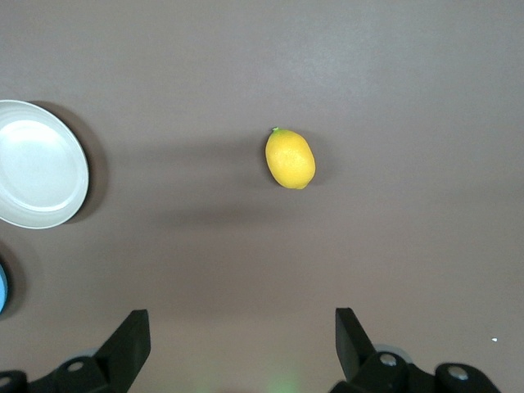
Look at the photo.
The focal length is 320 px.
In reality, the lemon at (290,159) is 71 millimetres wide.
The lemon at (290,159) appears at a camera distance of 423 millimetres.
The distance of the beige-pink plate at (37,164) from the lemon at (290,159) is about 399 millimetres.
